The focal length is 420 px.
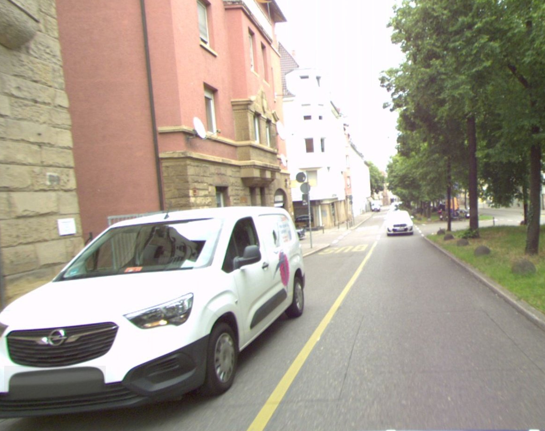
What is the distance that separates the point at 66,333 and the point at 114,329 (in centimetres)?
34

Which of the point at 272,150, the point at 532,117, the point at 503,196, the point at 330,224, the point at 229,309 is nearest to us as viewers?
the point at 229,309

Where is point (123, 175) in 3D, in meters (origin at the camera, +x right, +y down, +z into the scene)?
(-4.33, -1.25, 15.23)

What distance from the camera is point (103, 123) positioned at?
15291mm

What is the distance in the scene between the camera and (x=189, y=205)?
14.6 metres

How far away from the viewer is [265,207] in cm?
2246

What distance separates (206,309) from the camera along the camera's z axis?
4097 millimetres

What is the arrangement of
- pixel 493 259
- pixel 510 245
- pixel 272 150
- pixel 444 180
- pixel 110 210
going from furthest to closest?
pixel 444 180 → pixel 272 150 → pixel 110 210 → pixel 510 245 → pixel 493 259

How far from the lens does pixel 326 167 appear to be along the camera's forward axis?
4189cm

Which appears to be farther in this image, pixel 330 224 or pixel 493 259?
pixel 330 224

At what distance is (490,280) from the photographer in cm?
824

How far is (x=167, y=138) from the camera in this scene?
14751 millimetres

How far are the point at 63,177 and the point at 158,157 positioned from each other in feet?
16.8

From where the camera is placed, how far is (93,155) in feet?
50.7

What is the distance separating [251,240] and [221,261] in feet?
3.11

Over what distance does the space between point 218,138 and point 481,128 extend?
36.0ft

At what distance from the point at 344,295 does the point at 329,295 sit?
40cm

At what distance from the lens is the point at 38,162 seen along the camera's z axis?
9.31 m

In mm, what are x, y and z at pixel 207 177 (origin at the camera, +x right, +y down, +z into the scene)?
(-1984, -1285, 15930)

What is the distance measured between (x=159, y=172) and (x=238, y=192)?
14.7 ft

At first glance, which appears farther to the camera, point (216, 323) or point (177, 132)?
point (177, 132)

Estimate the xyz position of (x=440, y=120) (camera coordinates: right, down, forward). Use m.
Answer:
(7.43, -4.22, 17.55)

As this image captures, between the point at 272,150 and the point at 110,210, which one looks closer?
the point at 110,210
